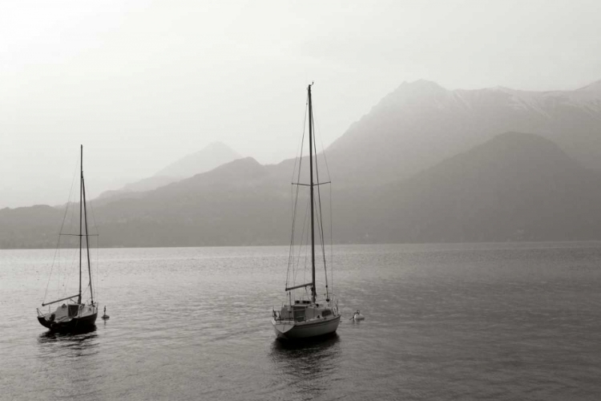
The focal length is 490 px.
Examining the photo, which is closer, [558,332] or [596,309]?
[558,332]

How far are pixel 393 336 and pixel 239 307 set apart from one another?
29975 mm

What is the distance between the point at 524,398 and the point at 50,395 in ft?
107

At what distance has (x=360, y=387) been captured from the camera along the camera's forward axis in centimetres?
3522

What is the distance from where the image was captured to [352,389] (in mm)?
35000

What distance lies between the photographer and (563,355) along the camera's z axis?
4238cm

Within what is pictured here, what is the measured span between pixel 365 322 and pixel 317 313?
12902 mm

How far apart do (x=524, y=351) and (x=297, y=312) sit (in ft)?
69.3

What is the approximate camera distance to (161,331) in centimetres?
5575

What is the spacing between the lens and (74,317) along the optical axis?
5534 cm

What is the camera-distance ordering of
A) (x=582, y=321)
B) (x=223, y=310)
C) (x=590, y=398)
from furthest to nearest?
(x=223, y=310) → (x=582, y=321) → (x=590, y=398)

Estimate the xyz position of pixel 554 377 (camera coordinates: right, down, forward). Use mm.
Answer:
(19114, 13316, 36562)

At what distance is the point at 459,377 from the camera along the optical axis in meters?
36.9

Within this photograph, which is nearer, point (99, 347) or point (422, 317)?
point (99, 347)

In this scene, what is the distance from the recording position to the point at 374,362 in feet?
135

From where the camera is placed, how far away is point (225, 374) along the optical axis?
38.3 m

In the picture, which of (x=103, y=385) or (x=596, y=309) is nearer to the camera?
(x=103, y=385)

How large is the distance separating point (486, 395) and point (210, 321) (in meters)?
38.1

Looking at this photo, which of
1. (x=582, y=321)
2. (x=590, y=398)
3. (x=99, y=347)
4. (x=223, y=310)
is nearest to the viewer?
(x=590, y=398)

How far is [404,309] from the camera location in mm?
68812

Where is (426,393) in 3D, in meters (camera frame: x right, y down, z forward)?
(8.76, 13.37, 33.66)

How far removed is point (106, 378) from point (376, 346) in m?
24.1

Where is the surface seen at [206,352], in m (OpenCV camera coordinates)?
(-8.77, 14.14, 45.19)
